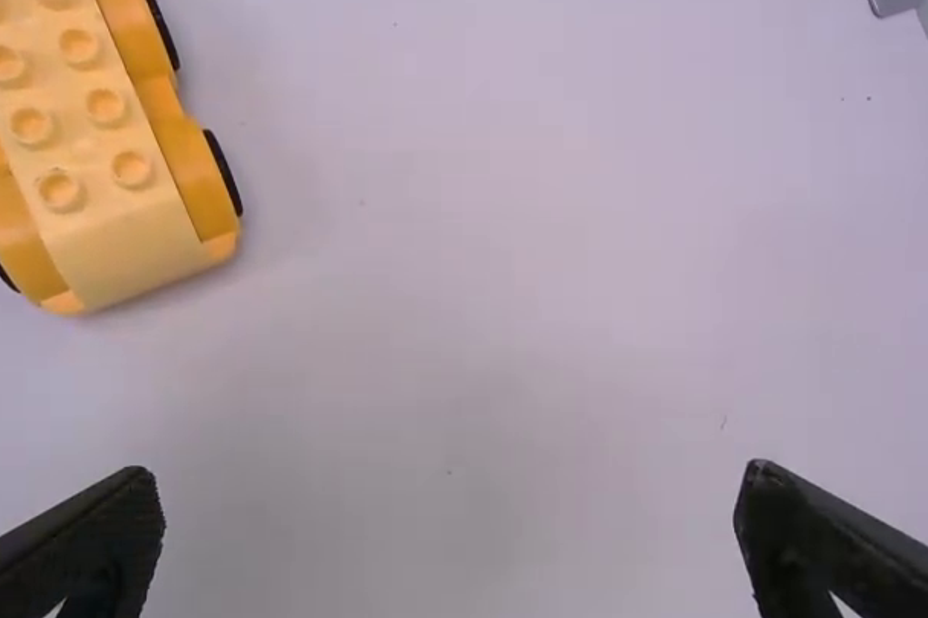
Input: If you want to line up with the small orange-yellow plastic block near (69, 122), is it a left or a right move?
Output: left
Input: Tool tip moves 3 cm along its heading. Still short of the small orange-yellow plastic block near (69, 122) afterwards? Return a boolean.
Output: true
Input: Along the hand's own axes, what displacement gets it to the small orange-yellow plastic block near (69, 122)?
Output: left: 8.8 cm; up: 4.5 cm; forward: 6.9 cm
